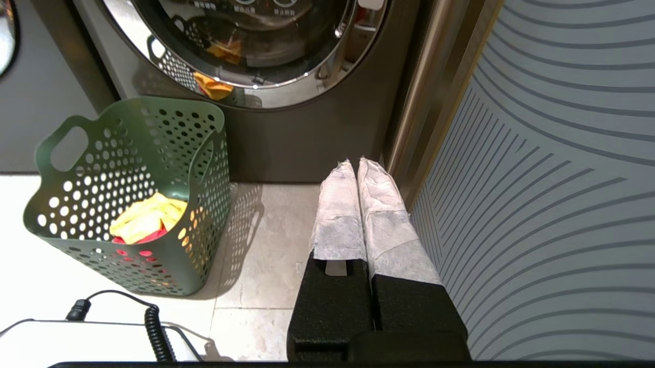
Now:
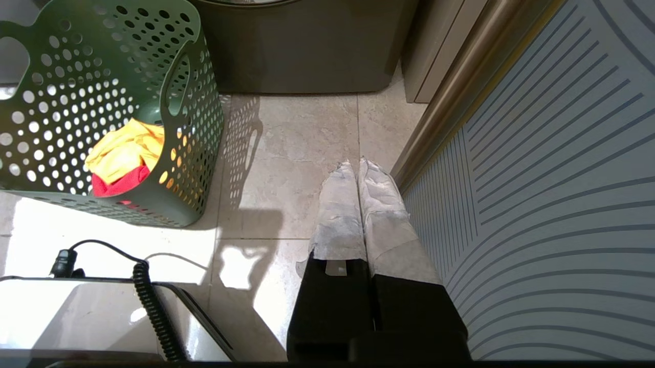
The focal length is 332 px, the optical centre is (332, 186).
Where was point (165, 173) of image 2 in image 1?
[183, 229]
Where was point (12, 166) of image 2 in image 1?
[52, 226]
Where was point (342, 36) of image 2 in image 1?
[333, 133]
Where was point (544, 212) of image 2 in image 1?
[475, 211]
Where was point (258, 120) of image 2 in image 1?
[260, 203]
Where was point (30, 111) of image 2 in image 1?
[78, 182]
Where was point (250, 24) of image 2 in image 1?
[261, 123]
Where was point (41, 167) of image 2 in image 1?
[72, 230]
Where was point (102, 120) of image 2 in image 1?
[127, 198]
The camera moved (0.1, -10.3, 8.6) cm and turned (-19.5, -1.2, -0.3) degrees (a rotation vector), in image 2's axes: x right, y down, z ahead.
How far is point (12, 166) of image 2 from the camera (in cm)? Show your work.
Match in image 1: (52, 226)
Lens distortion: too large to triangulate
Depth ≈ 50.5 cm
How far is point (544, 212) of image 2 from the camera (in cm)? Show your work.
Match in image 1: (475, 211)
Lens distortion: small
With the camera's turn undone = (475, 211) rotated by (19.5, 1.2, 0.3) degrees = (488, 96)
Shift in y = 96 − 212 = -116 px
Pixels from centre = 96 − 186 = -90 px
Depth = (focal length × move down − pixels from centre × move ahead) / shift = (332 × (-10.3) − (-90) × 8.6) / (-116) = (-3419.6 − (-774)) / (-116) = -2645.6 / (-116) = 22.8 cm
